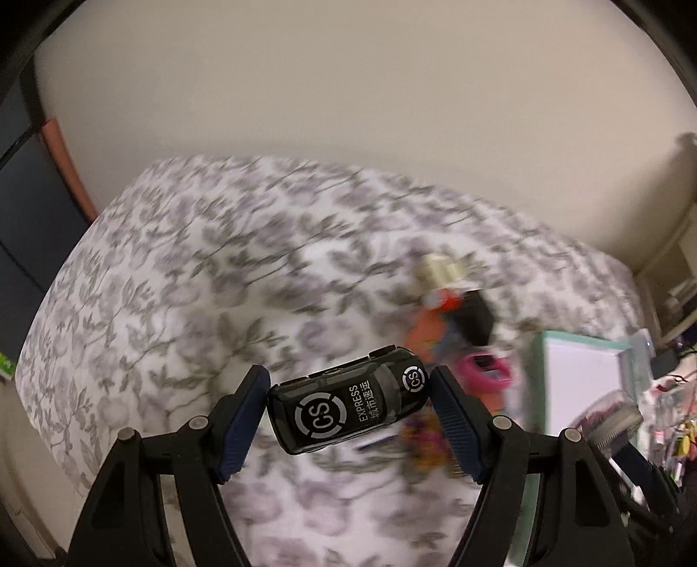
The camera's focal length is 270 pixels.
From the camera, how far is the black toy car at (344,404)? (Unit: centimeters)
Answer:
The depth is 9.1 cm.
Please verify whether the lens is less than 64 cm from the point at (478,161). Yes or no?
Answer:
yes
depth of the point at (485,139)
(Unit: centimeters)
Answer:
Around 34.6 cm.
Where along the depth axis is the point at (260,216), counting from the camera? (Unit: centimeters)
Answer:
38.2 cm from the camera.
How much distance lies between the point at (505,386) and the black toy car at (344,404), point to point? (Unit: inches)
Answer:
Approximately 8.7 in.
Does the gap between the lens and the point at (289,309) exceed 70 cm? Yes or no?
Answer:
no
